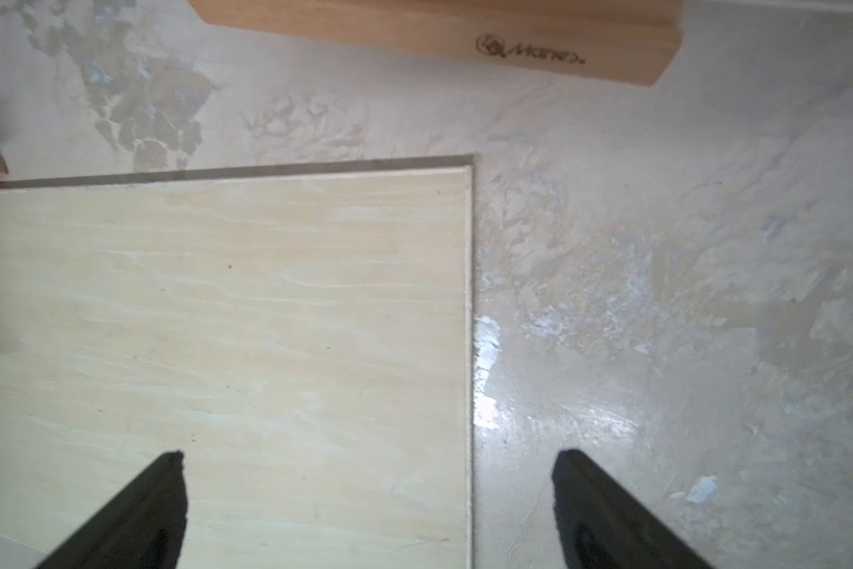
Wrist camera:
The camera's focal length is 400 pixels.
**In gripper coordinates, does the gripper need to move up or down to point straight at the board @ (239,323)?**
down

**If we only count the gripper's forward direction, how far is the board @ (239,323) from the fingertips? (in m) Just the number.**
0.147

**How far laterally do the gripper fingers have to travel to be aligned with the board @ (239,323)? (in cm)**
8.5 left

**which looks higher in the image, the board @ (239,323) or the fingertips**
the board @ (239,323)

